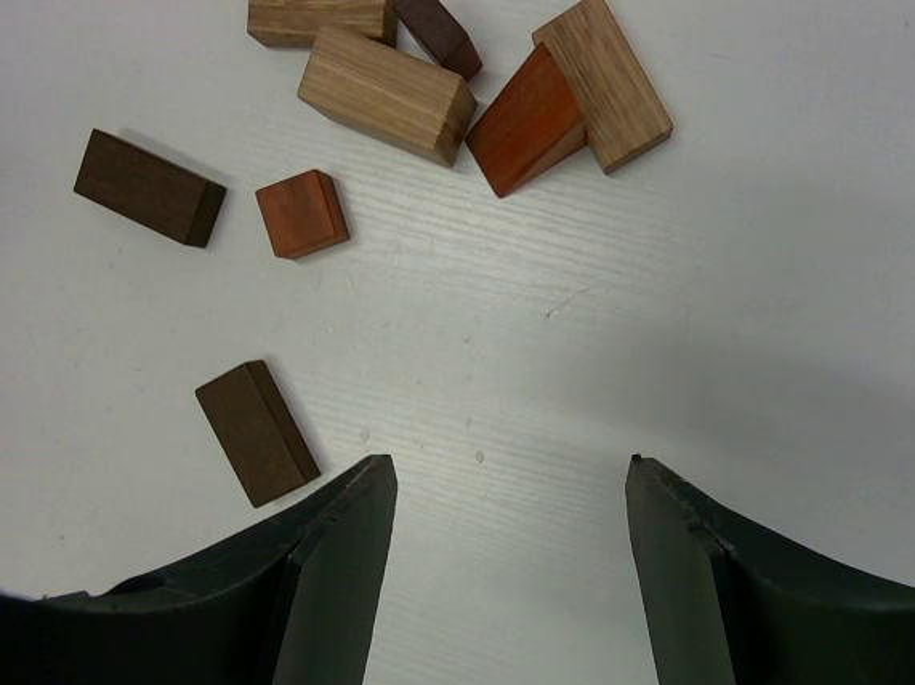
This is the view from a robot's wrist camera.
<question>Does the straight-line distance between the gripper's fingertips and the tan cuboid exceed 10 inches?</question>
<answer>No.</answer>
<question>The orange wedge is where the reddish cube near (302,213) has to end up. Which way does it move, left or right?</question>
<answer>Right.</answer>
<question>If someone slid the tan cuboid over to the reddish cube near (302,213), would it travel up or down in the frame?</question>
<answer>Down.</answer>
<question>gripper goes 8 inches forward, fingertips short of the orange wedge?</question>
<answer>No.</answer>
